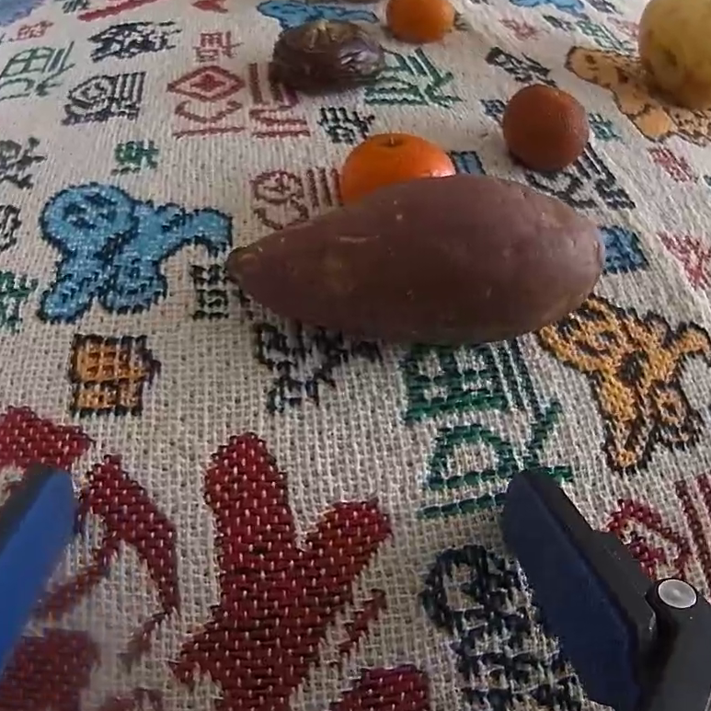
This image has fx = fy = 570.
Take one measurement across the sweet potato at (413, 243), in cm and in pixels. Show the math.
Physical size ≈ 3.7 cm
Endpoints: (408, 181), (423, 344)
Size in pixels = √((423 − 408)² + (344 − 181)²) = 164 px
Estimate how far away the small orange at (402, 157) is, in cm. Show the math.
Physical size ≈ 3.0 cm
Endpoints: (338, 176), (441, 147)
Size in pixels = √((441 − 338)² + (176 − 147)²) = 107 px
Depth = focal length × physical size ÷ size in pixels = 570 × 3.0 ÷ 107 = 16.0 cm
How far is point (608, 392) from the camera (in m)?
0.128
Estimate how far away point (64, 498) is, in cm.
10.5
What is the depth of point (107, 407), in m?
0.128
